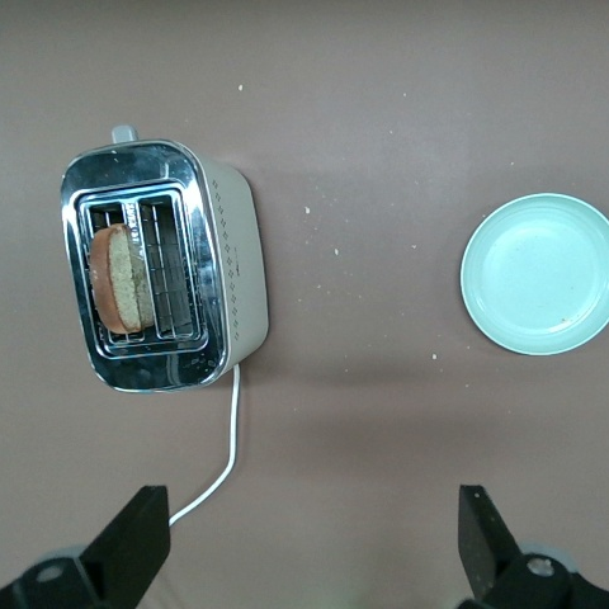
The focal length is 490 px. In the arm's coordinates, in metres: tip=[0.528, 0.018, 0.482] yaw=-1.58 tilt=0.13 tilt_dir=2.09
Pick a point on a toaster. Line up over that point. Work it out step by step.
Toaster: pixel (185, 209)
Spot straight below the gripper: (382, 299)
Error right in the image: about -0.178 m
Error up in the image: about 0.112 m
Image right, in the arm's axes = (cos(yaw), sin(yaw)) = (cos(-1.58), sin(-1.58)) = (-0.009, -1.000)
Image up, in the arm's axes = (-sin(yaw), cos(yaw)) = (1.000, -0.009)
Move = error right * image right + error up * image up = -0.178 * (-0.009, -1.000) + 0.112 * (1.000, -0.009) = (0.114, 0.177) m
Target = tip + move = (0.528, 0.018) + (0.114, 0.177) = (0.642, 0.195) m
Length of the move = sqrt(0.114^2 + 0.177^2) = 0.211 m
Lined up already (within 0.02 m)? 0.211 >= 0.02, so no
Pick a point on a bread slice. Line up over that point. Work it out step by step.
Bread slice: pixel (118, 275)
Spot straight below the gripper: (382, 299)
Error right in the image: about -0.231 m
Error up in the image: about 0.053 m
Image right, in the arm's axes = (cos(yaw), sin(yaw)) = (cos(-1.58), sin(-1.58)) = (-0.009, -1.000)
Image up, in the arm's axes = (-sin(yaw), cos(yaw)) = (1.000, -0.009)
Move = error right * image right + error up * image up = -0.231 * (-0.009, -1.000) + 0.053 * (1.000, -0.009) = (0.055, 0.231) m
Target = tip + move = (0.528, 0.018) + (0.055, 0.231) = (0.583, 0.249) m
Length of the move = sqrt(0.055^2 + 0.231^2) = 0.237 m
Lined up already (within 0.02 m)? 0.237 >= 0.02, so no
